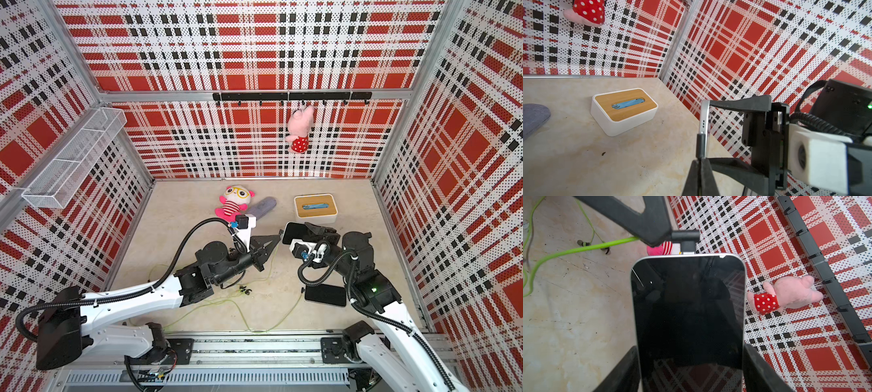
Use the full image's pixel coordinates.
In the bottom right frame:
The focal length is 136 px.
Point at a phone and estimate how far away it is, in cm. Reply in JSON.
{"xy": [688, 311], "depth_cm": 8.2}
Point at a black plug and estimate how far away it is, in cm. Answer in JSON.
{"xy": [686, 242], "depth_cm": 8.3}
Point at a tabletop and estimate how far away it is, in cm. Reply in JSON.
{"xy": [557, 318], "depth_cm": 25.2}
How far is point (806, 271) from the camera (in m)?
0.476
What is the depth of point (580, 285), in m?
0.299
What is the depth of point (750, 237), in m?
0.587
